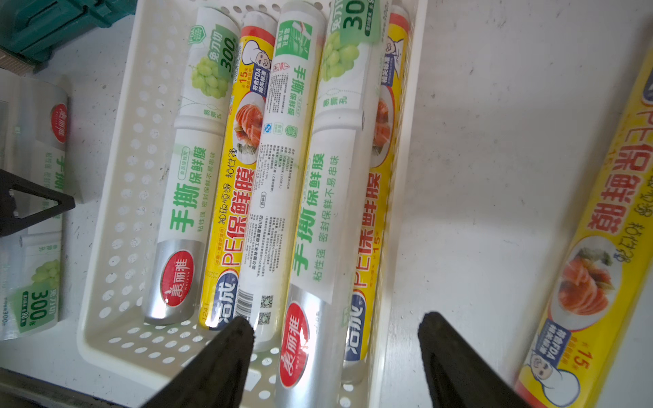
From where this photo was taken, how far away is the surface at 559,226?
20.1 centimetres.
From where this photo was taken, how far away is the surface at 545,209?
20.4 centimetres.
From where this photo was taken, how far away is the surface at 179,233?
22.8 centimetres.
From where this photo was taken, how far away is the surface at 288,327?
16.3 centimetres.
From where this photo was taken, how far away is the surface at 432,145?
22.7 centimetres.
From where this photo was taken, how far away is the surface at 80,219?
31.2 centimetres.
